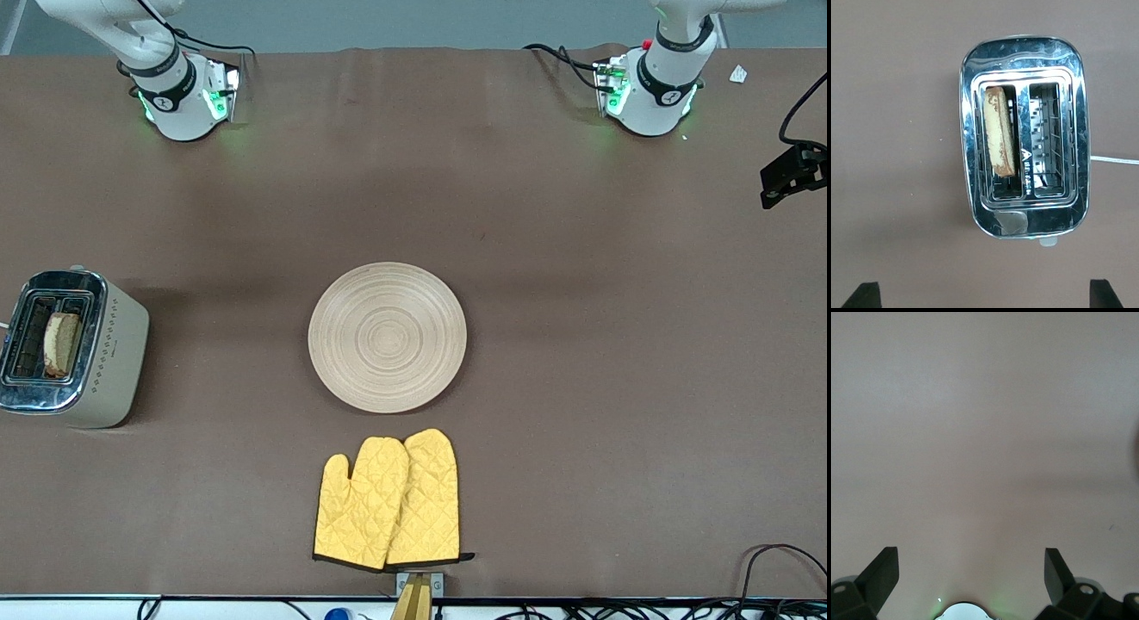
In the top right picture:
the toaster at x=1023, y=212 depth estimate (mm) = 439
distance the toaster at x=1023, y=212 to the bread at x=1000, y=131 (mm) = 106
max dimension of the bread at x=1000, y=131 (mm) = 107
